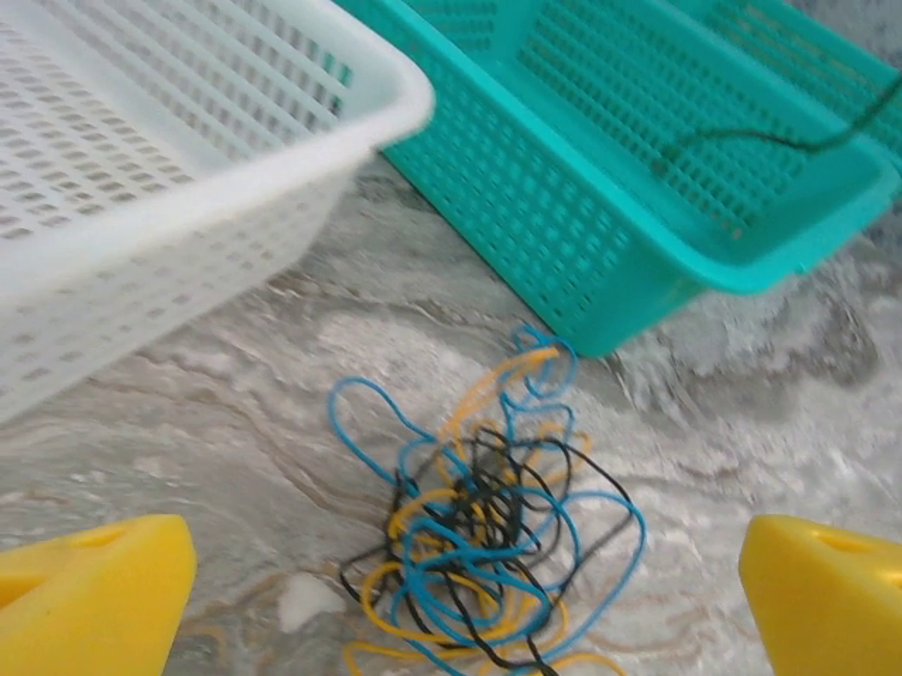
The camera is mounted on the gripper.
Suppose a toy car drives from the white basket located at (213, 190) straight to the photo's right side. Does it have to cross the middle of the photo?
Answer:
yes
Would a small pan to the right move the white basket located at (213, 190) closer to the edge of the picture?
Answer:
yes
